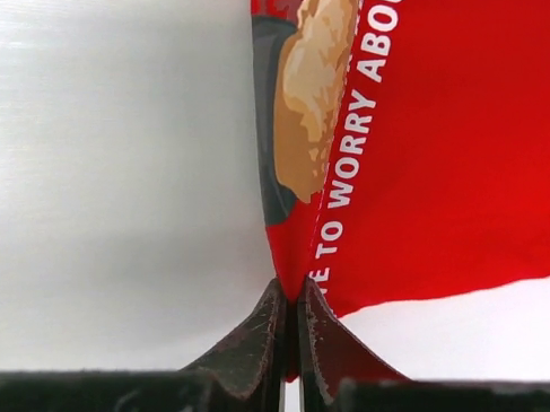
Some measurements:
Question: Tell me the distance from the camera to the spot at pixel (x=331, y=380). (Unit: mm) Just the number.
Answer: 69

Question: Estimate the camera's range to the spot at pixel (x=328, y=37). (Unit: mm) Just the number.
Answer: 123

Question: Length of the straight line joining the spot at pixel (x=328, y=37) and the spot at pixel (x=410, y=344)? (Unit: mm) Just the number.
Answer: 152

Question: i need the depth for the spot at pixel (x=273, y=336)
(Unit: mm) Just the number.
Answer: 97

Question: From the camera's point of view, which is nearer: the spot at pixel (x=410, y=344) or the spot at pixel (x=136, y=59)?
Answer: spot at pixel (x=136, y=59)

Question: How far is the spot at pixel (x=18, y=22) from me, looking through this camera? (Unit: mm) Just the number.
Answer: 115

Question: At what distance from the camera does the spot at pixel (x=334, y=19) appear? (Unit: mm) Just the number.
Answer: 122

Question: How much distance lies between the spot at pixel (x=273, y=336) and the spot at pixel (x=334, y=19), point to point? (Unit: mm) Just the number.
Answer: 85

